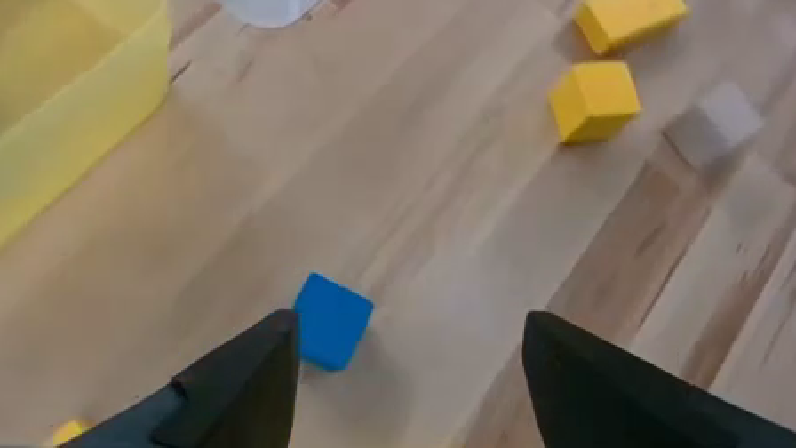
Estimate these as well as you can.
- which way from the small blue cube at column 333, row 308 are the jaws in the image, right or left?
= right
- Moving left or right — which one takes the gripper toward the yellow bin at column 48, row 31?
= left
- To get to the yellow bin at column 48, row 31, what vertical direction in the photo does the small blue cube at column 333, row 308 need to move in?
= up
